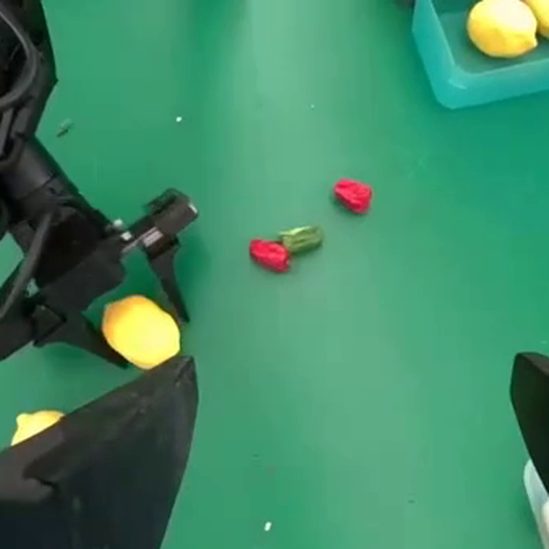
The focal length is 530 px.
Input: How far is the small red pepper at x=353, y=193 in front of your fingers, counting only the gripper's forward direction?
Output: About 389mm
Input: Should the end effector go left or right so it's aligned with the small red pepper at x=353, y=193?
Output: Right
